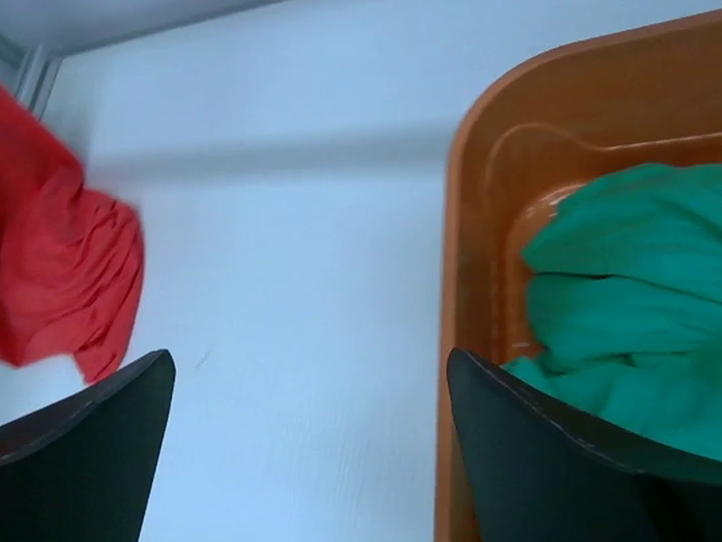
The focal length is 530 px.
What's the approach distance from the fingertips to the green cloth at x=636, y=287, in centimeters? It's 10.6 centimeters.
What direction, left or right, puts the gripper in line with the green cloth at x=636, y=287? My answer: right.
